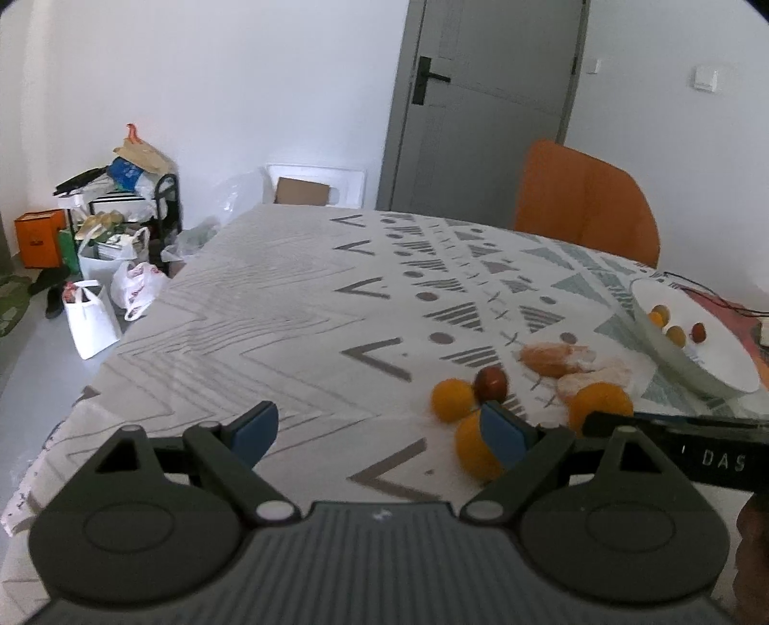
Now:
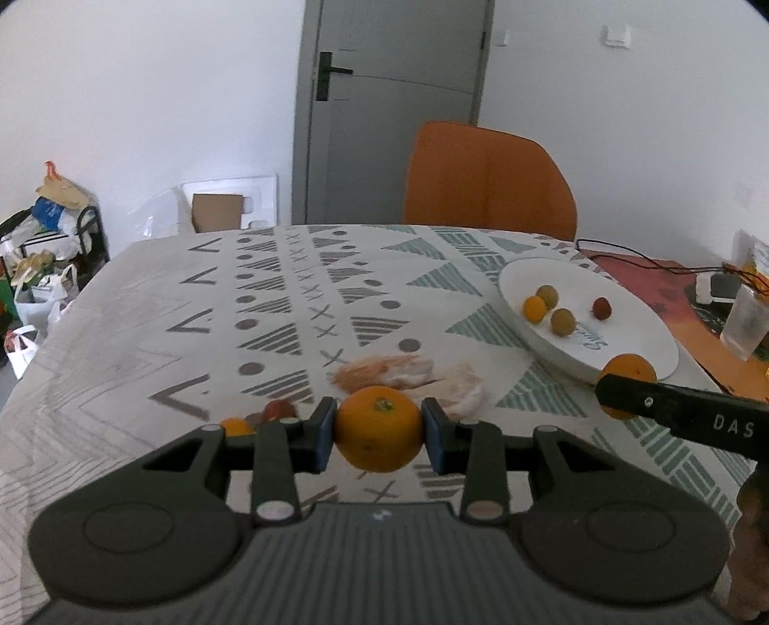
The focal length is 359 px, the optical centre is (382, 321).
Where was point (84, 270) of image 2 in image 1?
[156, 236]
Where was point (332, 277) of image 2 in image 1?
[489, 268]
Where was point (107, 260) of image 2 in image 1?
[181, 229]
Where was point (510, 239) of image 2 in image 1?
[615, 261]
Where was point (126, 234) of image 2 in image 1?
[205, 206]
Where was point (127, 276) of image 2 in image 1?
[266, 233]
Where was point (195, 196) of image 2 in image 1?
[281, 179]
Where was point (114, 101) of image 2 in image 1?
[205, 74]
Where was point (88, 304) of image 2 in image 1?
[226, 252]
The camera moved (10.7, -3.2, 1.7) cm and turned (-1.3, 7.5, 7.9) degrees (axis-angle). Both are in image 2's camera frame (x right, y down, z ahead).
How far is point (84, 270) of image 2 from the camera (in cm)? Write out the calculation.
Same point in image 1: (156, 236)
Lens distortion: too large to triangulate
Depth by eye ≈ 123.6 cm
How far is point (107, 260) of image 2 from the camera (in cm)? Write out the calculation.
Same point in image 1: (181, 229)
Lens distortion: too large to triangulate
Depth by eye ≈ 141.5 cm
